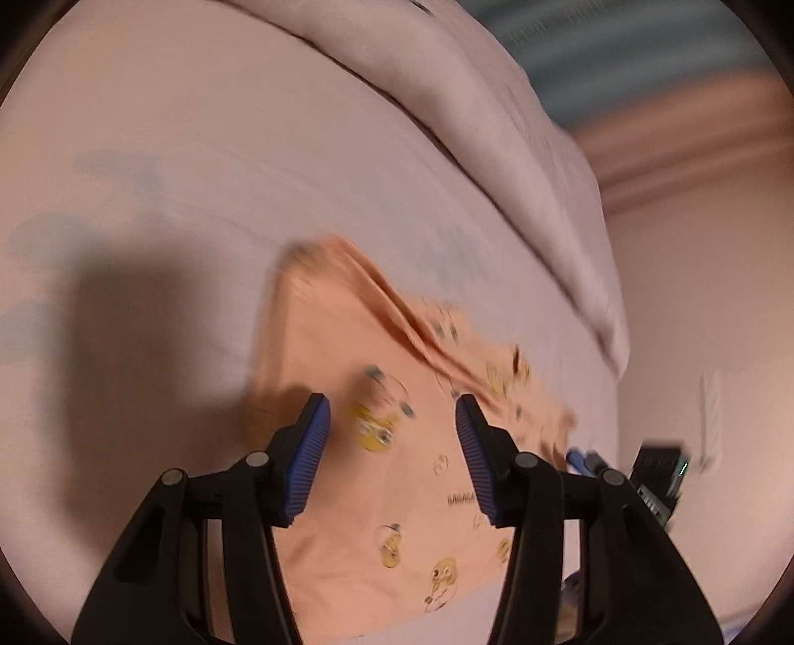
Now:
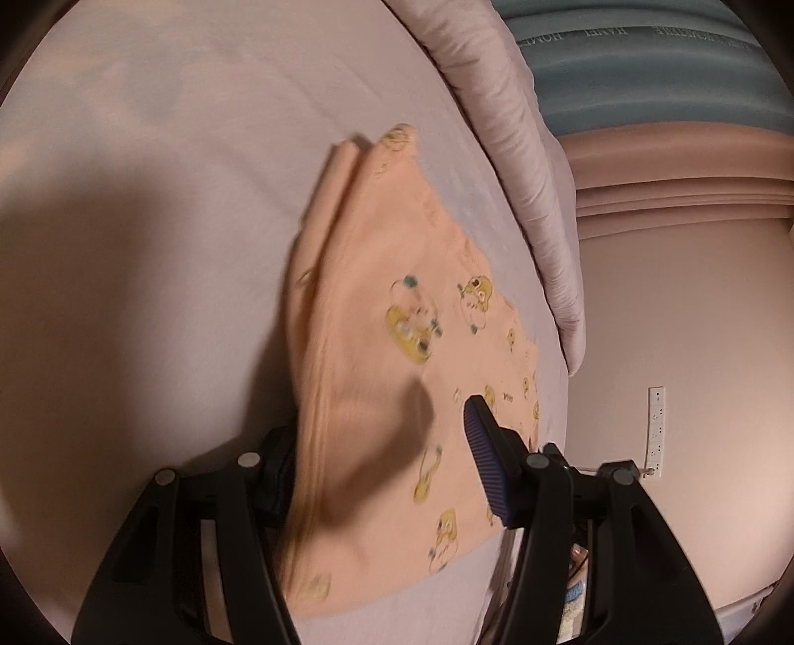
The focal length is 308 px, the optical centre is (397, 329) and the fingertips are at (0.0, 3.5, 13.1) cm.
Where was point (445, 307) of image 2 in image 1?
[417, 384]
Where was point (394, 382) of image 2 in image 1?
[352, 477]
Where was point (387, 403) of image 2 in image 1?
[346, 494]
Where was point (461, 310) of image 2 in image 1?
[437, 380]
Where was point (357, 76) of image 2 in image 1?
[293, 174]
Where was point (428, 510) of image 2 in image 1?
[414, 567]
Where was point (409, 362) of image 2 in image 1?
[372, 453]
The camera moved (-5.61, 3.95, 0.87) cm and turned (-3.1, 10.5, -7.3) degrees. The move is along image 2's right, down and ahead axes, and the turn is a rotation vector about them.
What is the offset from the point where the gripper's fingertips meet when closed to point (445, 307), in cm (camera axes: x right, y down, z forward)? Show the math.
In image 1: (417, 384)
Lens distortion: small
With the camera's turn undone = (417, 384) rotated by (3.1, -10.5, 7.3) degrees = (354, 366)
Parallax in x = 354 - 445 = -91 px
Pixels from centre = 354 - 397 = -43 px
Depth = (focal length * move right - pixels from centre * move ahead) / parallax = (308 * (-5.61) - (-43) * 0.87) / (-91) = (-1727.88 - (-37.41)) / (-91) = -1690.47 / (-91) = 18.6 cm
Right of the camera = (x - centre x) * depth / focal length = (445 - 397) * 18.6 / 308 = 2.9 cm
Down from the camera = (y - centre y) * depth / focal length = (307 - 329) * 18.6 / 308 = -1.3 cm
Offset = (right, down, depth) - fingertips = (2.9, -1.3, 18.6) - (0.0, 3.5, 13.1) = (2.9, -4.8, 5.5) cm
Between the fingers? no
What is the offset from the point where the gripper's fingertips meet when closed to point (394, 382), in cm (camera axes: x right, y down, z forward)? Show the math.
In image 1: (352, 477)
Lens distortion: small
With the camera's turn undone = (352, 477) rotated by (3.1, -10.5, 7.3) degrees = (276, 453)
Parallax in x = 276 - 394 = -118 px
Pixels from centre = 276 - 397 = -121 px
Depth = (focal length * move right - pixels from centre * move ahead) / parallax = (308 * (-5.61) - (-121) * 0.87) / (-118) = (-1727.88 - (-105.27)) / (-118) = -1622.61 / (-118) = 13.8 cm
Right of the camera = (x - centre x) * depth / focal length = (394 - 397) * 13.8 / 308 = -0.1 cm
Down from the camera = (y - centre y) * depth / focal length = (382 - 329) * 13.8 / 308 = 2.4 cm
Offset = (right, down, depth) - fingertips = (-0.1, 2.4, 13.8) - (0.0, 3.5, 13.1) = (-0.1, -1.1, 0.7) cm
Between the fingers? maybe
